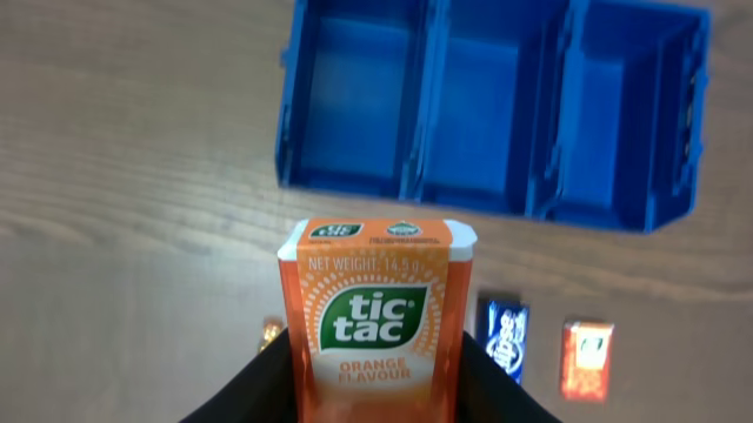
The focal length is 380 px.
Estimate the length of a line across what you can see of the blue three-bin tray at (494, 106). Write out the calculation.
Real size: about 29.1 cm
Edge pixels: (283, 84), (702, 121)
Apparent size = sqrt((702 - 283)^2 + (121 - 84)^2) = 421 px
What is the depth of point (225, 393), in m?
0.067
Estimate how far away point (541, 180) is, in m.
0.285
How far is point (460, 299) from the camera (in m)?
0.073
